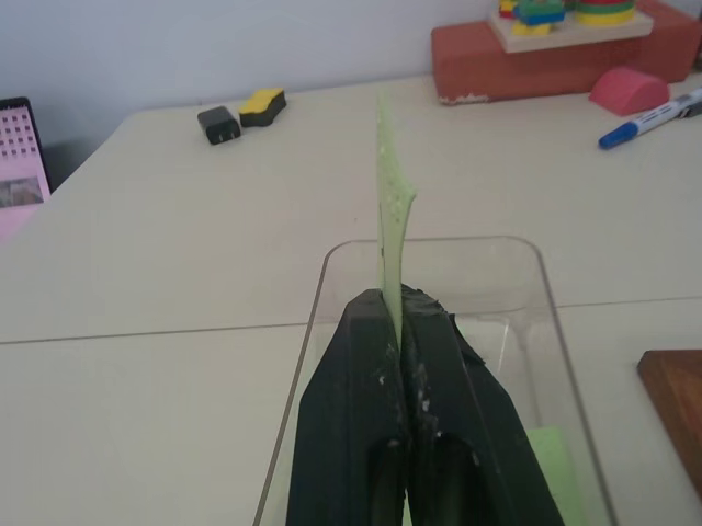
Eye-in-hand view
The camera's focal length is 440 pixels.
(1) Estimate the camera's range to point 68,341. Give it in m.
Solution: It's 0.279 m away.
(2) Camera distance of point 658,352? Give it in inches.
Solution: About 7.8 in from the camera.
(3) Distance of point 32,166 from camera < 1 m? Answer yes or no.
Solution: yes
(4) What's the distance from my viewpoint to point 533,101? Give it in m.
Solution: Somewhere near 0.464 m.
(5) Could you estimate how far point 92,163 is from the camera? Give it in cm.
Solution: That's 52.4 cm.
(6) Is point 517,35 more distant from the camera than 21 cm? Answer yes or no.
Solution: yes
